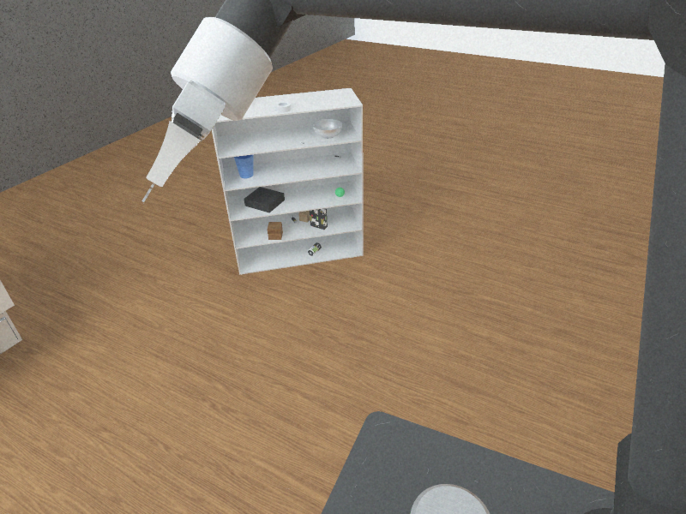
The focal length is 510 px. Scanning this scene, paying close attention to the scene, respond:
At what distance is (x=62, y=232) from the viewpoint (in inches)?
96.16

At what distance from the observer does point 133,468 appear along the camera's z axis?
4.796 ft

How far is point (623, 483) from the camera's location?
0.40m

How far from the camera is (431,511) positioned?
1.348 feet

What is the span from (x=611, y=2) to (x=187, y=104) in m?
0.30

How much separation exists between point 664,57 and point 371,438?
0.50 metres

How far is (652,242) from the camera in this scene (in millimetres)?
280

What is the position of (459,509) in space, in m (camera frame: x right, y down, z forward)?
(0.094, 0.203, 0.412)

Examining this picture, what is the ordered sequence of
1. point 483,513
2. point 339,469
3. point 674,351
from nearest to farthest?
point 674,351
point 483,513
point 339,469

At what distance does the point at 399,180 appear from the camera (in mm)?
2760

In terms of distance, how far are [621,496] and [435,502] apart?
14.2cm

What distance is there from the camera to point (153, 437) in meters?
1.54

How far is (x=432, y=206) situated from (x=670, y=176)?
91.14 inches

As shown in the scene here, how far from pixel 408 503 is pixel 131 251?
6.758ft

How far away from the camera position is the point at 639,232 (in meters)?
2.31

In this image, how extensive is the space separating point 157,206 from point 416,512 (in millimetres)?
2460

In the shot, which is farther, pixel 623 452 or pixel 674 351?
pixel 623 452

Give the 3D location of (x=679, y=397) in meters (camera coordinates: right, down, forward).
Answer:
(0.201, 0.084, 0.306)

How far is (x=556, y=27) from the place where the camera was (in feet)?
0.87

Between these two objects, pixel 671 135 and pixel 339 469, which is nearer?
pixel 671 135

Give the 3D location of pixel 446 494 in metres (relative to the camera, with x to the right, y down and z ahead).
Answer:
(0.085, 0.196, 0.421)

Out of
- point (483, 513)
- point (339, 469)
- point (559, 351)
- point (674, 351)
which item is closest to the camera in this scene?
point (674, 351)

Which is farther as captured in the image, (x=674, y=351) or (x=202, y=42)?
(x=202, y=42)
